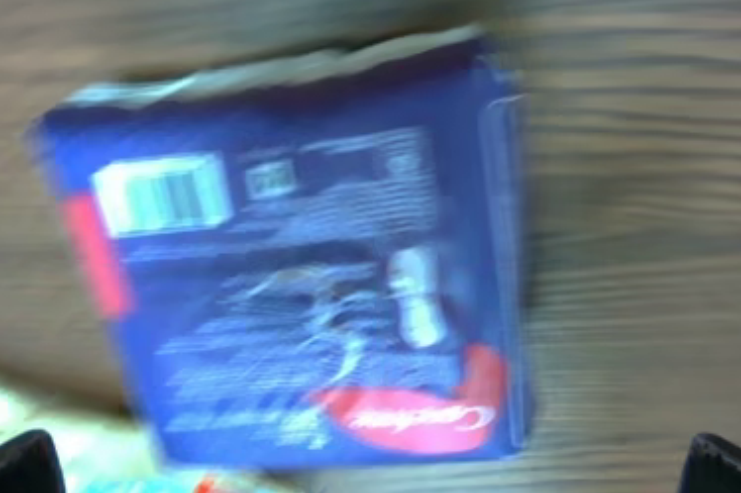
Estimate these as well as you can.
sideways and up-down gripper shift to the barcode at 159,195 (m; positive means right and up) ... -0.054, 0.010
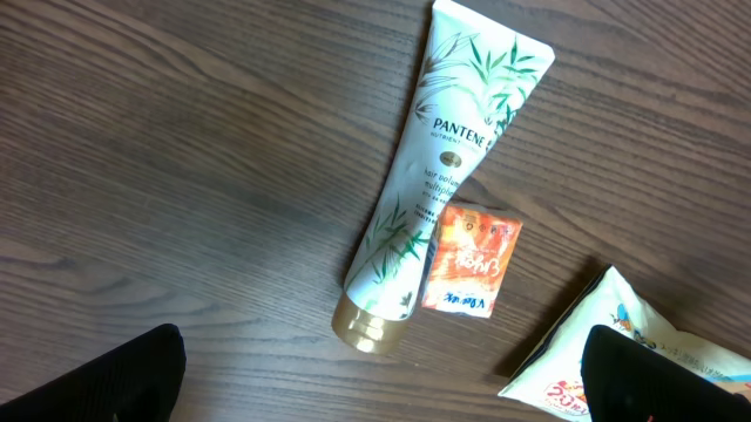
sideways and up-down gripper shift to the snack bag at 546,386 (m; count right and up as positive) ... 0.133, -0.180
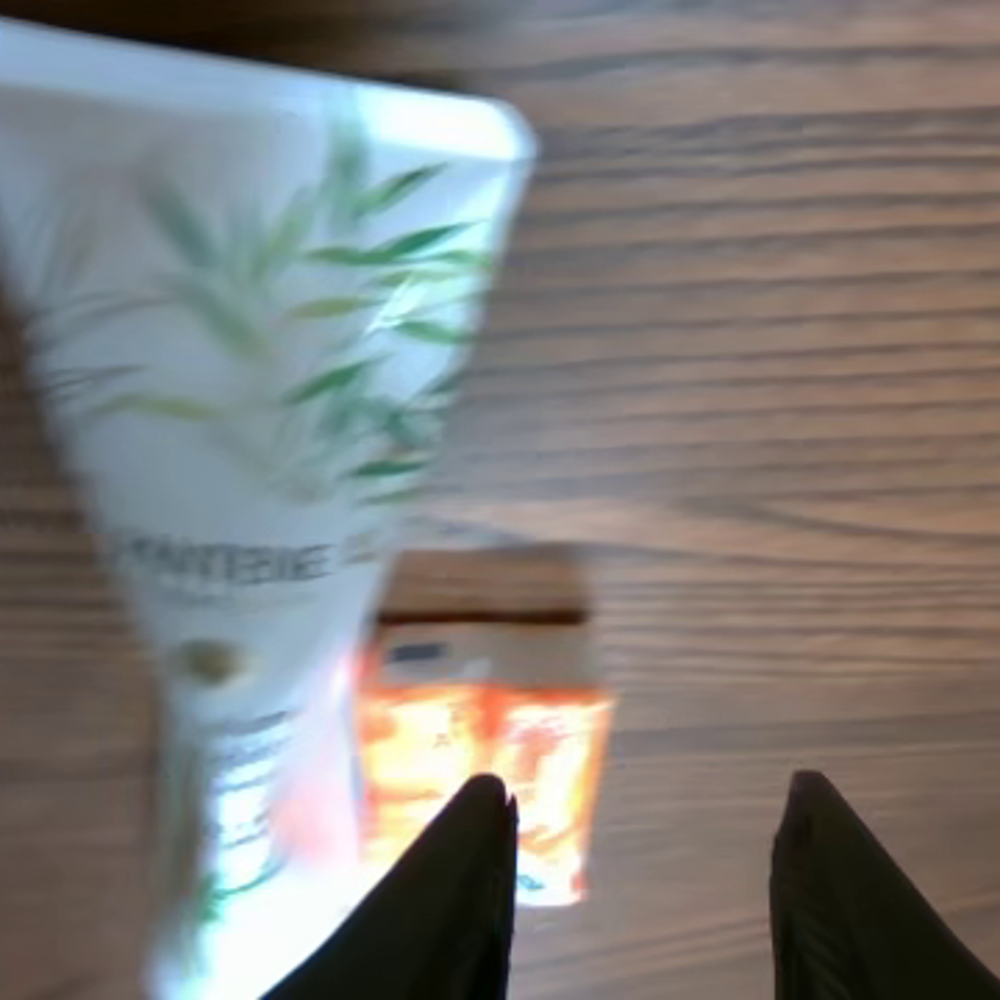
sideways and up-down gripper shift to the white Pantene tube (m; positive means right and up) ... -0.051, 0.054
